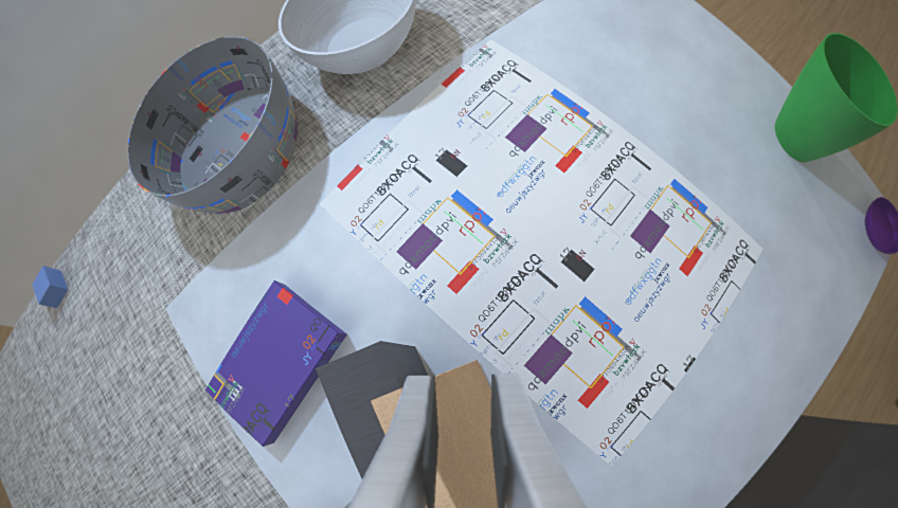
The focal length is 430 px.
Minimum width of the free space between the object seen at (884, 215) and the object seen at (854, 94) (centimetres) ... 7 cm
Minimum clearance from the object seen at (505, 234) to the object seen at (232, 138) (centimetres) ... 5 cm
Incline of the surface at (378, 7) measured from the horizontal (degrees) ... 55 deg
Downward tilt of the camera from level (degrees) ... 75 deg
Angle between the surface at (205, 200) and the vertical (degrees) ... 4 deg
